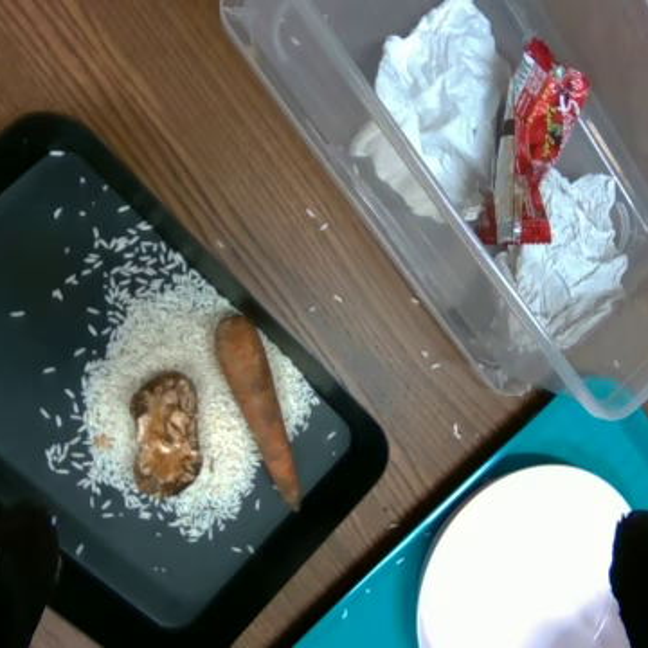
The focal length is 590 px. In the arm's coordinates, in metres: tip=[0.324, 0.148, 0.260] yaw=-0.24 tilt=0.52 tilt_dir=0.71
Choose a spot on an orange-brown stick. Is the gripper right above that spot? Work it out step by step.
Orange-brown stick: pixel (240, 351)
Where the gripper would land: (194, 366)
Error right in the image ≈ 0.022 m
Error up in the image ≈ 0.011 m
Image right, in the arm's axes = (cos(yaw), sin(yaw)) = (cos(-0.24), sin(-0.24)) = (0.971, -0.238)
Image up, in the arm's axes = (-sin(yaw), cos(yaw)) = (0.238, 0.971)
Move = error right × image right + error up × image up = 0.022 × (0.971, -0.238) + 0.011 × (0.238, 0.971) = (0.024, 0.005) m
Goal = tip + move = (0.324, 0.148) + (0.024, 0.005) = (0.348, 0.153) m
Distance to move = √(0.024² + 0.005²) = 0.025 m
Lined up (within 0.02 m)? 0.025 ≥ 0.02, so no
